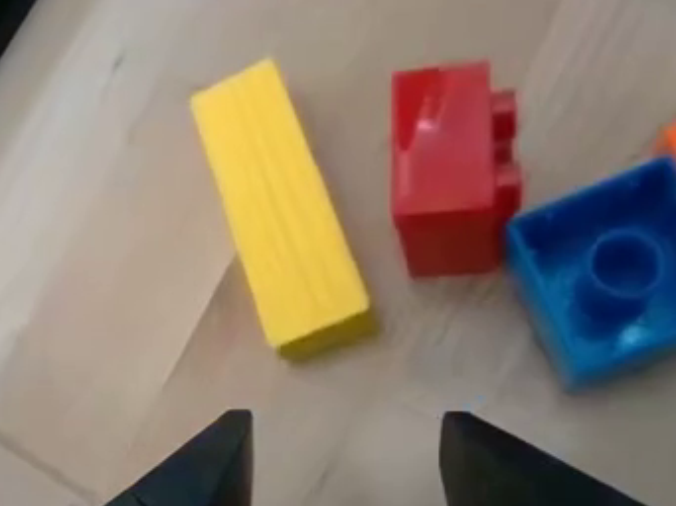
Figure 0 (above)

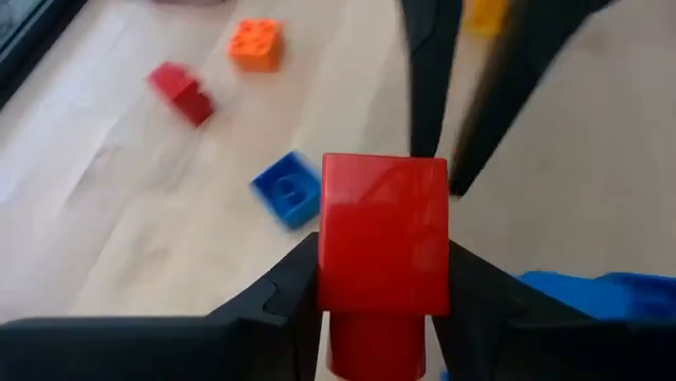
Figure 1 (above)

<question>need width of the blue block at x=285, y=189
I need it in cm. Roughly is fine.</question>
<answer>3</answer>
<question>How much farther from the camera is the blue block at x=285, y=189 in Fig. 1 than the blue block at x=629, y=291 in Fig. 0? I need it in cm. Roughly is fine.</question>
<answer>8</answer>
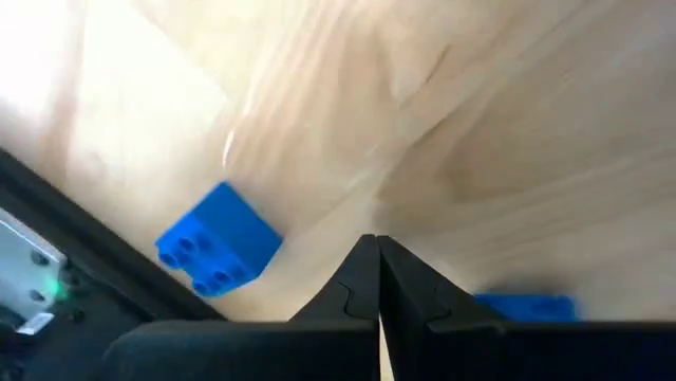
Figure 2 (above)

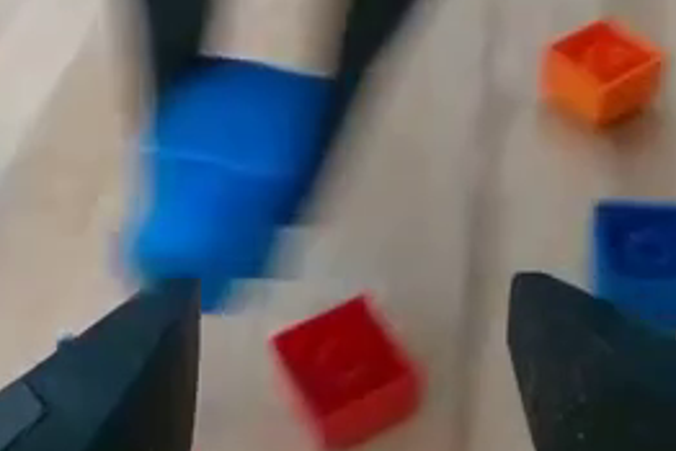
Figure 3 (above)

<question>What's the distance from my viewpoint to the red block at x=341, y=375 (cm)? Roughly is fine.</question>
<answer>23</answer>
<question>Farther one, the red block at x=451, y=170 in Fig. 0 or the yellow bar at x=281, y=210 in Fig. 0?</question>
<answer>yellow bar</answer>
